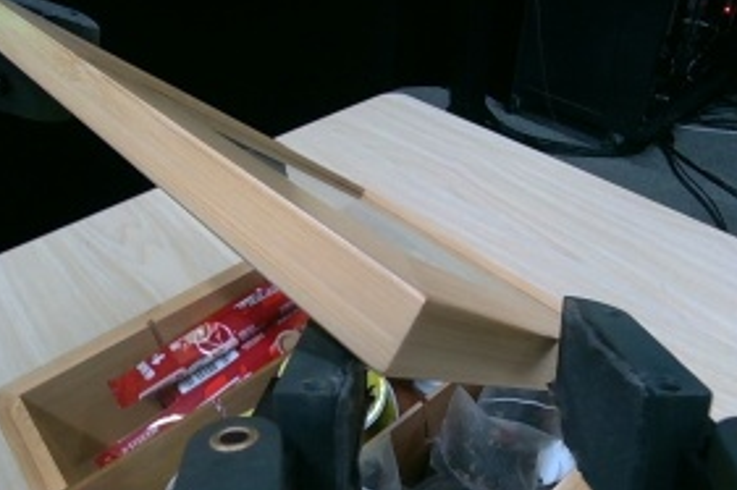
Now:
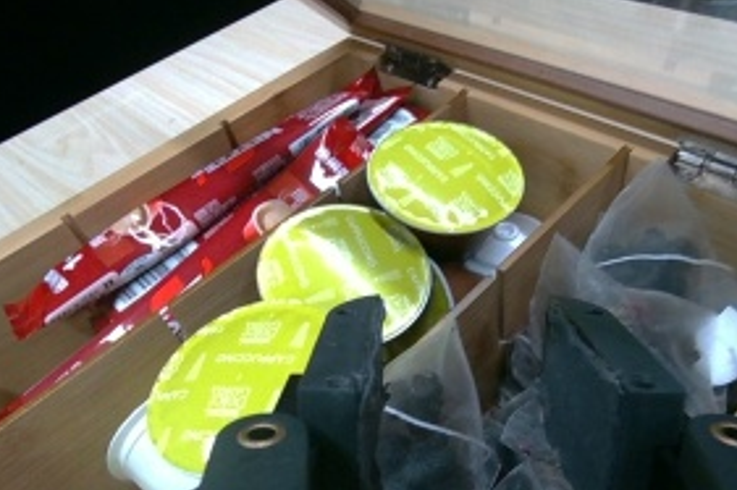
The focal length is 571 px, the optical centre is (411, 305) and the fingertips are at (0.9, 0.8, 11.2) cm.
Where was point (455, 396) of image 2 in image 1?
[388, 475]
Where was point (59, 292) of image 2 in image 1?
[148, 378]
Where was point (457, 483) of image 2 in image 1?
out of view
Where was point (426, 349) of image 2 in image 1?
[375, 443]
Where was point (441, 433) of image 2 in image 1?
out of view
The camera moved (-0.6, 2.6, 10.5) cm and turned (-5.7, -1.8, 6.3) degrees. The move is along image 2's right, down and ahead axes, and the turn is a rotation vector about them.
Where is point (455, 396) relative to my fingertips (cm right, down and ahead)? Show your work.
Match in image 1: (388, 475)
Lens distortion: small
Corrected for the turn = (388, 475) rotated by (5.7, 1.8, -6.3) degrees = (422, 415)
Parallax in x = 422 - 455 = -33 px
Pixels from centre = 422 - 411 = 11 px
Depth = (focal length · move right - pixels from centre · move ahead) / parallax = (571 · (-0.6) - 11 · 10.5) / (-33) = (-342.6 - 115.5) / (-33) = -458.1 / (-33) = 13.9 cm
Right of the camera = (x - centre x) · depth / focal length = (455 - 411) · 13.9 / 571 = 1.1 cm
Down from the camera = (y - centre y) · depth / focal length = (396 - 305) · 13.9 / 571 = 2.2 cm
Offset = (right, down, depth) - fingertips = (1.1, 2.2, 13.9) - (0.9, 0.8, 11.2) = (0.2, 1.4, 2.7) cm
Would the fingertips close on that exact spot? no
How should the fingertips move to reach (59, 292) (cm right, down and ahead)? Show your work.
Match in image 1: (148, 378)
Lens distortion: small
Corrected for the turn = (148, 378) rotated by (5.7, 1.8, -6.3) degrees = (178, 347)
Parallax in x = 178 - 59 = 119 px
Pixels from centre = 178 - 411 = -233 px
Depth = (focal length · move right - pixels from centre · move ahead) / parallax = (571 · (-0.6) - (-233) · 10.5) / 119 = (-342.6 - (-2446.5)) / 119 = 2103.9 / 119 = 17.7 cm
Right of the camera = (x - centre x) · depth / focal length = (59 - 411) · 17.7 / 571 = -10.9 cm
Down from the camera = (y - centre y) · depth / focal length = (292 - 305) · 17.7 / 571 = -0.4 cm
Offset = (right, down, depth) - fingertips = (-10.9, -0.4, 17.7) - (0.9, 0.8, 11.2) = (-11.8, -1.2, 6.5) cm
Would the fingertips close on that exact spot? no
